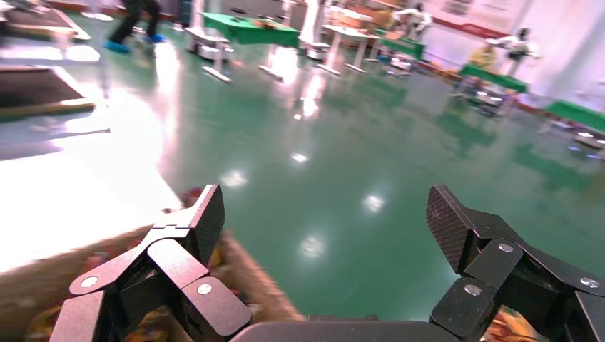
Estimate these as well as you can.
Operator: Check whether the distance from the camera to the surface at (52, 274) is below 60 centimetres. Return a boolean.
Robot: True
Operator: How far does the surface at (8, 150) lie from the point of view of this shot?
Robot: 132.0 centimetres.
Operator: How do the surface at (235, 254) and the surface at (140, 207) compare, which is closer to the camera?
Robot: The surface at (235, 254).
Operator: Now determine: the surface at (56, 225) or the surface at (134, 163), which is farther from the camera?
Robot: The surface at (134, 163).
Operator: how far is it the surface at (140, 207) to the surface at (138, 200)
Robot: 3.0 centimetres.
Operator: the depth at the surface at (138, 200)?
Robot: 82.8 centimetres.
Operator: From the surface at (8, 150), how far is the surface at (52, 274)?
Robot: 138.9 centimetres.
